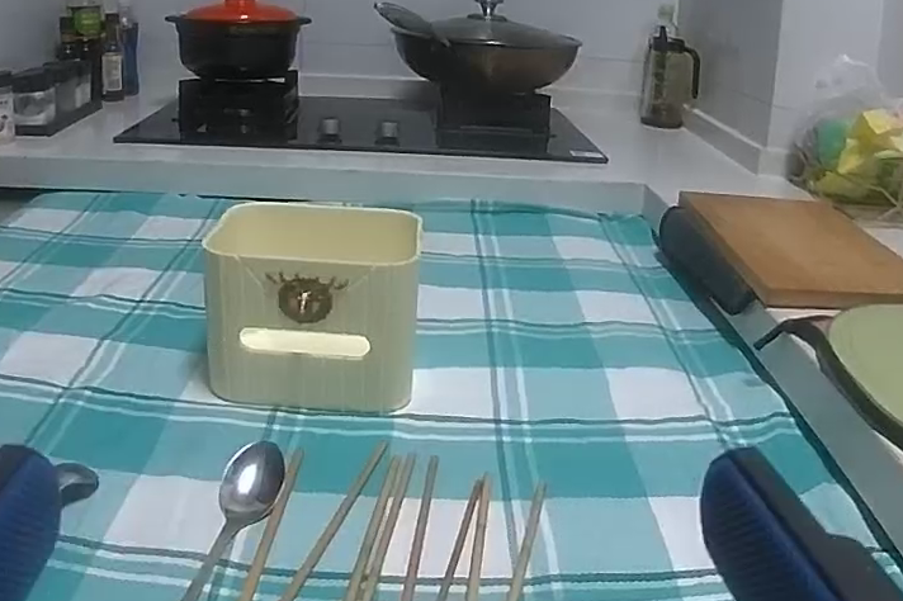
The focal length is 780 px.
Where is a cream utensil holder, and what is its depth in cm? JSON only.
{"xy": [308, 289], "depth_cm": 55.3}
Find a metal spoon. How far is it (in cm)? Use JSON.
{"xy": [251, 478], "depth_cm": 47.1}
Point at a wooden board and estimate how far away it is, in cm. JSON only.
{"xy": [802, 254], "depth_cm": 71.5}
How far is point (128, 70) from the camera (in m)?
1.52
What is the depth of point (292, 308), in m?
0.56
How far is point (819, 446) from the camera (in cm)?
52.0
